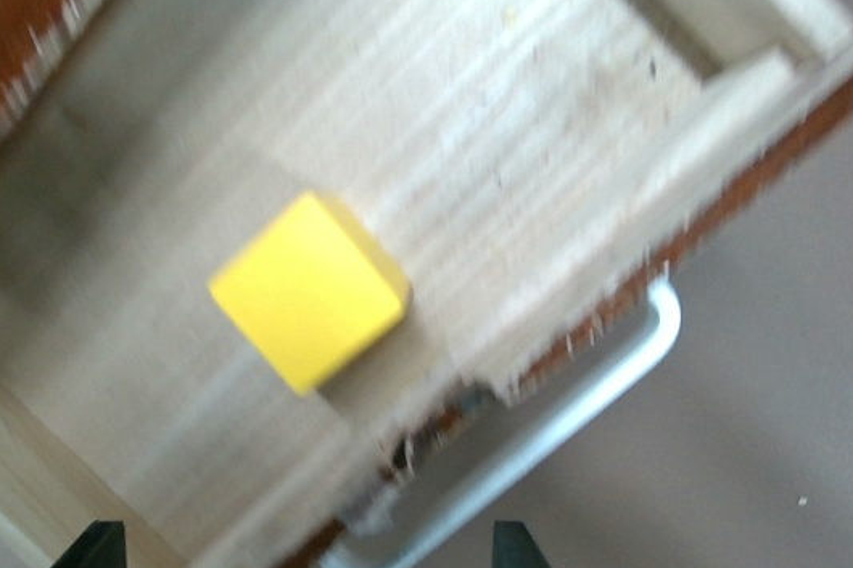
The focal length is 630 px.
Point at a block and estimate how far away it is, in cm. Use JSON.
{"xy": [311, 292], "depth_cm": 20.6}
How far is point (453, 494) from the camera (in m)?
0.237
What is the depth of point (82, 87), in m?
0.252
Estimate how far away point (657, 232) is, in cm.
17.6
